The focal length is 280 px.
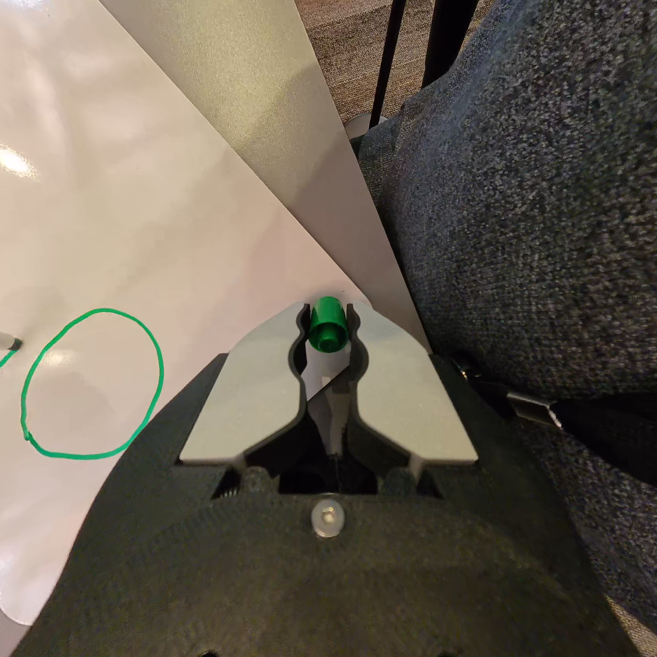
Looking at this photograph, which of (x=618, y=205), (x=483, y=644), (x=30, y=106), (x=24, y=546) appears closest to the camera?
(x=483, y=644)

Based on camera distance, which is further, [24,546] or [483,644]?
[24,546]

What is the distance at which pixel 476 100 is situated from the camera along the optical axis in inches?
4.04

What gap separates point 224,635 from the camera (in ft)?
0.12

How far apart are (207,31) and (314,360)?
207 millimetres

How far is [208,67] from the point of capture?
0.533 ft

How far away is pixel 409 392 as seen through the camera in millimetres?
79

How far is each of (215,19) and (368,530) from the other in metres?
0.26

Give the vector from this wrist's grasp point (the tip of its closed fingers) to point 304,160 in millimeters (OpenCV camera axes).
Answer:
(-14, -86, 15)

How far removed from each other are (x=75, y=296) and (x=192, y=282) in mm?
62

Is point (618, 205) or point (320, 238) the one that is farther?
point (320, 238)

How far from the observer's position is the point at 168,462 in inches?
2.42

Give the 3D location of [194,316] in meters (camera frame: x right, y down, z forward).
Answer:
(-0.071, -0.006, 0.146)

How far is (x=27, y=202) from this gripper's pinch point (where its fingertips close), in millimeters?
177

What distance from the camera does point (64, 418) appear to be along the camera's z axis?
0.458 feet

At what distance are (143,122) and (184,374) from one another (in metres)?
0.15

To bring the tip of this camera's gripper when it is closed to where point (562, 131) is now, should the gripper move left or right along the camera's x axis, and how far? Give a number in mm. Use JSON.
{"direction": "right", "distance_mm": 60}

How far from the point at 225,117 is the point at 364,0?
1434mm

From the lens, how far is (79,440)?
0.454 ft

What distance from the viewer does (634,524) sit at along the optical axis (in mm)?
75

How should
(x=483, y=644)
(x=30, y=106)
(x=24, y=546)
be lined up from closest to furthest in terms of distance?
(x=483, y=644) < (x=24, y=546) < (x=30, y=106)

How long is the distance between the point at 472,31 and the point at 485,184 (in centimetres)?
150.3

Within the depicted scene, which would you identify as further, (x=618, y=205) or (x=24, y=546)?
(x=24, y=546)

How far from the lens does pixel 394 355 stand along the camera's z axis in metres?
0.09

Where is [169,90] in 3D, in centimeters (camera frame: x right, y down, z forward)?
(-9.3, -13.8, 16.0)

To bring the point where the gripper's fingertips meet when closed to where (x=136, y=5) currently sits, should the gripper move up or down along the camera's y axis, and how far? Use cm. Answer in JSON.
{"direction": "up", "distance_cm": 18.4}

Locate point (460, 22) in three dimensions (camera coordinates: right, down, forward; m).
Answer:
(0.143, -0.330, 0.298)
